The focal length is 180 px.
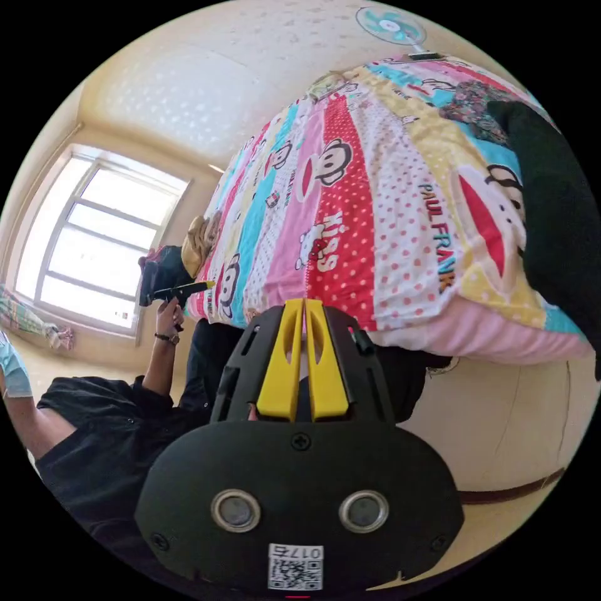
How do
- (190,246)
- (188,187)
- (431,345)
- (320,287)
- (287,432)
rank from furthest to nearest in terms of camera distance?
1. (188,187)
2. (190,246)
3. (320,287)
4. (431,345)
5. (287,432)

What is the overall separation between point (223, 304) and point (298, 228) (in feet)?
0.98

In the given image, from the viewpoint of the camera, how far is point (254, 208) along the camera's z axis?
52.6 centimetres

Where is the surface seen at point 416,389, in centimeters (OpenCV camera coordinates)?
(15.6, 11.3, 19.6)

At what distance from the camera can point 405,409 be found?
0.642ft

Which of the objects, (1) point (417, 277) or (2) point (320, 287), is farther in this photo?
(2) point (320, 287)

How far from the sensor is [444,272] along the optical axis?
0.15 meters

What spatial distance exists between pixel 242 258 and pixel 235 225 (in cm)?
23.3

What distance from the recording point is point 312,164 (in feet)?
1.22

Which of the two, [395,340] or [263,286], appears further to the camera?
[263,286]

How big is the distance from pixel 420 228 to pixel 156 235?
6.976ft

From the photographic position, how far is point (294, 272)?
29.2cm

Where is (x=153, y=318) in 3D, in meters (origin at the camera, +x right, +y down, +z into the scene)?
(-1.417, 0.111, 1.328)

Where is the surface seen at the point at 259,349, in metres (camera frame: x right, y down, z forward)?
(-0.021, 0.020, 0.082)

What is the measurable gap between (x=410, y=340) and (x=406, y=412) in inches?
4.54

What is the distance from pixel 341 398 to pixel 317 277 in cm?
21.0

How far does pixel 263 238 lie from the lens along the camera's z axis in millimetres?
422

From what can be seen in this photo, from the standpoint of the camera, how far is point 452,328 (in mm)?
143

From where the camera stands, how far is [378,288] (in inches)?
7.78

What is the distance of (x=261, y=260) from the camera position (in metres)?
0.39

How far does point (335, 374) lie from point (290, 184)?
510 millimetres

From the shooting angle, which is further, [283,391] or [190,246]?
[190,246]

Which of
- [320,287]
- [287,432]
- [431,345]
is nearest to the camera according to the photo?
[287,432]
